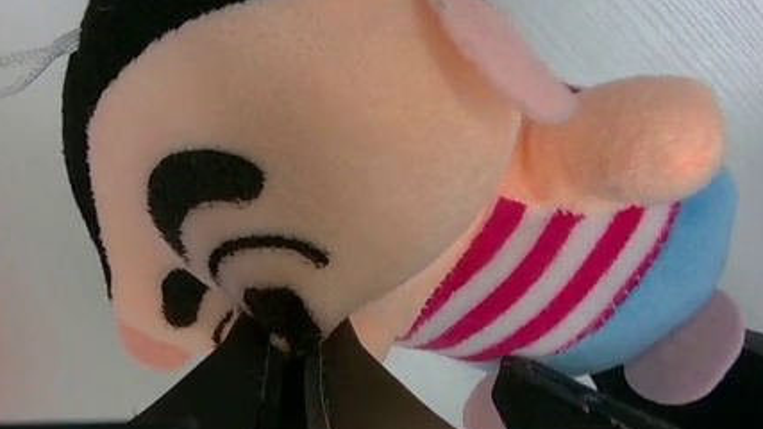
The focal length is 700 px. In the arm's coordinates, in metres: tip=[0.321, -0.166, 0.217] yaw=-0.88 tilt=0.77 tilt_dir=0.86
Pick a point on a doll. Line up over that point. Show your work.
Doll: pixel (318, 126)
Spot straight below the gripper: (368, 205)
Gap right in the image ≈ 0.014 m (measured parallel to the ground, though from here the point appears left of the landing spot)
Gap up in the image ≈ 0.037 m
Image right, in the arm's axes = (cos(yaw), sin(yaw)) = (cos(-0.88), sin(-0.88)) = (0.637, -0.771)
Image up, in the arm's axes = (-sin(yaw), cos(yaw)) = (0.771, 0.637)
Move = gap right * image right + gap up * image up = 0.014 * (0.637, -0.771) + 0.037 * (0.771, 0.637) = (0.037, 0.013) m
Target = tip + move = (0.321, -0.166) + (0.037, 0.013) = (0.358, -0.153) m
Distance to move = sqrt(0.037^2 + 0.013^2) = 0.039 m
Lined up before moving (within 0.02 m)? 0.039 >= 0.02, so no
